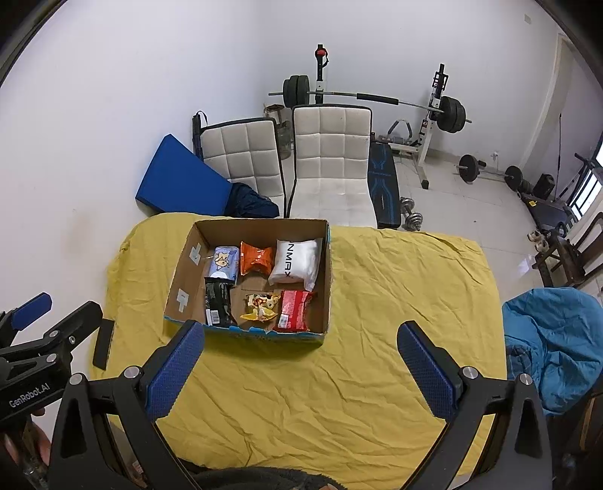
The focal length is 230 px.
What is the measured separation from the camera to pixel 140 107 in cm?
53.1

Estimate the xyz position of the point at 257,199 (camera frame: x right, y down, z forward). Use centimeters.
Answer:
(-18.8, -25.9, 106.0)

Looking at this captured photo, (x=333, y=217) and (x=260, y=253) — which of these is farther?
(x=333, y=217)

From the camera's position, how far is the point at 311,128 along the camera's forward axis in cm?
99.8

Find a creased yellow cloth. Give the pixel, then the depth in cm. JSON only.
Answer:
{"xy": [339, 377], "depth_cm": 41.7}

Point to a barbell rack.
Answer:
[426, 113]

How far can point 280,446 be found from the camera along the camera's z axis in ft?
1.124

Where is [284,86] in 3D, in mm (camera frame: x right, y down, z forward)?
(-100, -1225, 1384)

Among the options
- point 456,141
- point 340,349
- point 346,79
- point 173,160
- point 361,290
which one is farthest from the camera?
point 456,141

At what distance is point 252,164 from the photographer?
101.7cm

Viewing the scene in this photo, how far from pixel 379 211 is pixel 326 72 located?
3.884ft

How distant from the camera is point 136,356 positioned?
0.438 meters

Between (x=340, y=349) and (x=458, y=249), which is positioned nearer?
(x=340, y=349)

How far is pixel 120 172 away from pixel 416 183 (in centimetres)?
203.4

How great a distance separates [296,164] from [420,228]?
3.238ft

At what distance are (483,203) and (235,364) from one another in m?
2.344

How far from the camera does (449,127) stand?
133.4 cm

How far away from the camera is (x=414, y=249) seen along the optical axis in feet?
1.882

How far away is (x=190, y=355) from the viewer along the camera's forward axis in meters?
0.095
